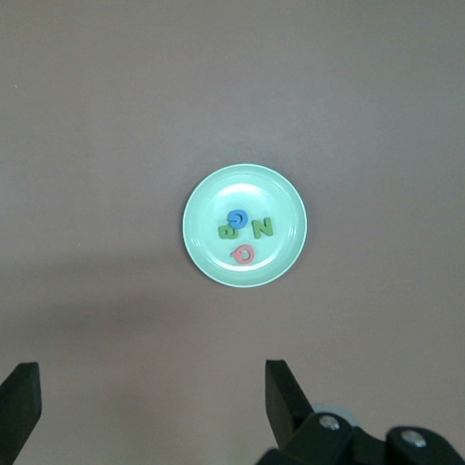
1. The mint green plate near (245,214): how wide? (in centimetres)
20 cm
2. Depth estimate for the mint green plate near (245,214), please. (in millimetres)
631 mm
